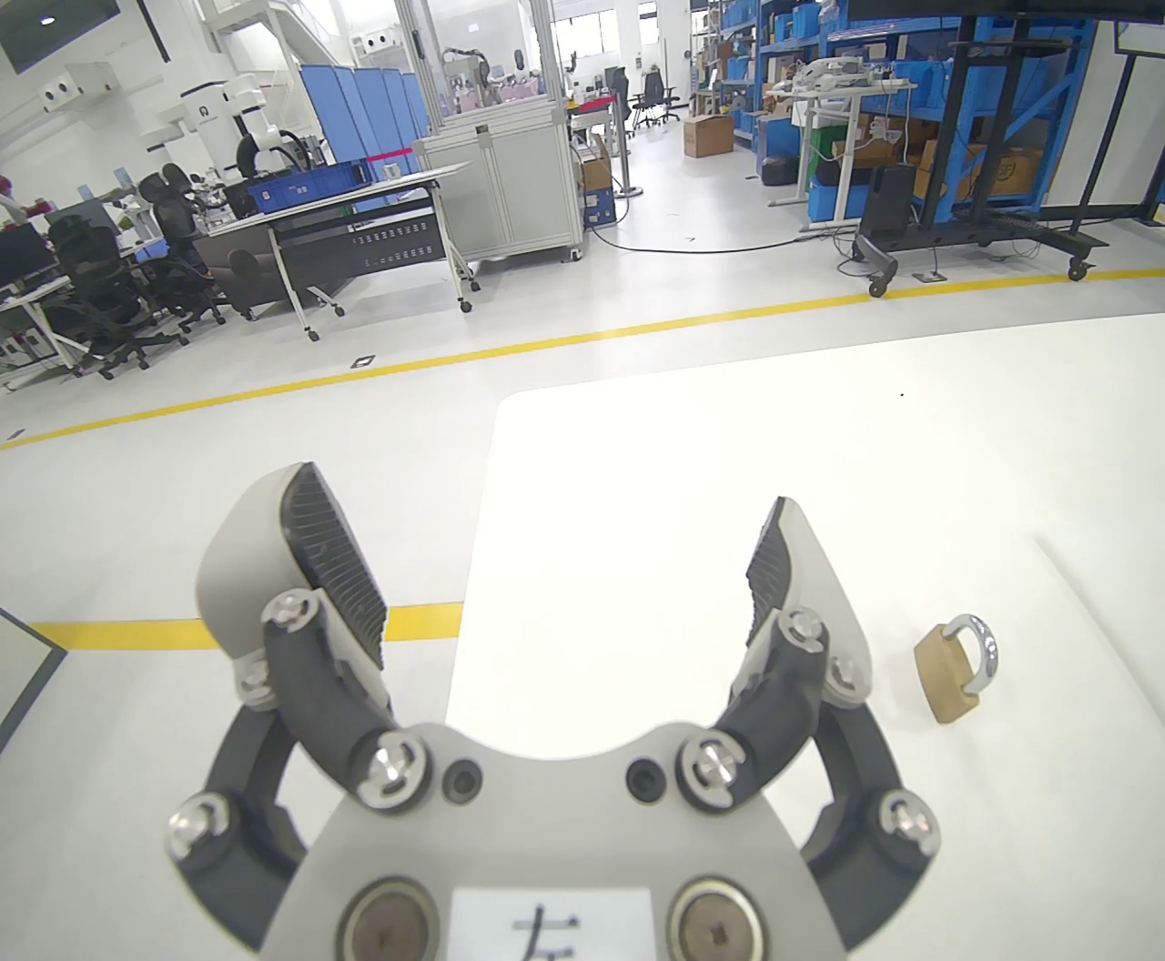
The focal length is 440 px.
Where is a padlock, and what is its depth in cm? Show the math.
Position in the image: (952, 689)
Opposite edges: (940, 624), (976, 705)
Apparent span = √((976 - 940)² + (705 - 624)²) = 89 px
True span ≈ 4.3 cm
Depth = focal length × true span / apparent span = 440 × 4.3 / 89 = 21.3 cm
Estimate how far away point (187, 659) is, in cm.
122.0
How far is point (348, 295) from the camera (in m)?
3.310
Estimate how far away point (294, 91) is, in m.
5.369
